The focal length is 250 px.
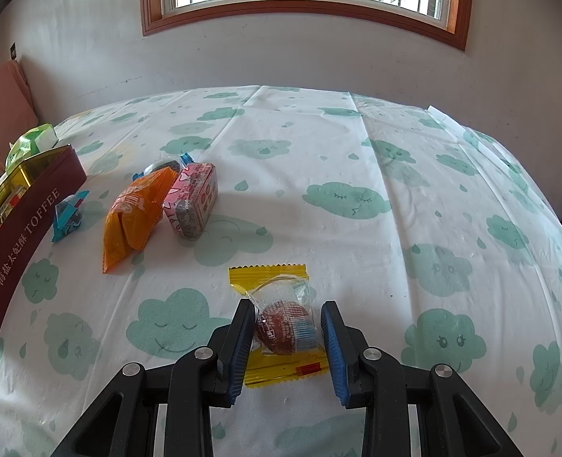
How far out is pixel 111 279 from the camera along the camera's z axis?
139mm

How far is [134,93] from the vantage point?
109.6 cm

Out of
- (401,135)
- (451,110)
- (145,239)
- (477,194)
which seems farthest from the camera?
(451,110)

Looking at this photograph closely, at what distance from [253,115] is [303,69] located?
83.0cm

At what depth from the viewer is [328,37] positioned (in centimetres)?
80.0

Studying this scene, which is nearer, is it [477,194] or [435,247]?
[435,247]

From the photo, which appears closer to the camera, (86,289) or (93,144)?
(86,289)

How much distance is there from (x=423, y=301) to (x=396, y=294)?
20mm

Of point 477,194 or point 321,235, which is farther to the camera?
point 477,194

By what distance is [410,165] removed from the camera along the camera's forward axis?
241mm

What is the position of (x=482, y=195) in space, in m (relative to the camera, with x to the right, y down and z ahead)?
(0.236, -0.044, 0.214)

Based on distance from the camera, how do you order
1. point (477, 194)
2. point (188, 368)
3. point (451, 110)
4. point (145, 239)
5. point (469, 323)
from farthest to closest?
point (451, 110) > point (477, 194) > point (145, 239) > point (469, 323) > point (188, 368)

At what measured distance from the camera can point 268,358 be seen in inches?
3.94

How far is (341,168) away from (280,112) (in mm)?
162

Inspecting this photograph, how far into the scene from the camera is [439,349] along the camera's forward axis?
107 millimetres

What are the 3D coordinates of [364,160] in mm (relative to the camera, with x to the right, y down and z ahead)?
(87, -73, 240)

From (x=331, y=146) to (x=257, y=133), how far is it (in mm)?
89

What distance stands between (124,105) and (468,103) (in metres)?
1.367

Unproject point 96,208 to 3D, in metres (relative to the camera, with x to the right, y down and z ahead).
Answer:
(-0.183, -0.023, 0.192)

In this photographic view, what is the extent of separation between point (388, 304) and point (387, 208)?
88mm

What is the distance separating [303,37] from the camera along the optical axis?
2.687 ft

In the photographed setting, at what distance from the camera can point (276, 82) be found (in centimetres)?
99.3

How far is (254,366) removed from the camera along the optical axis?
98 millimetres
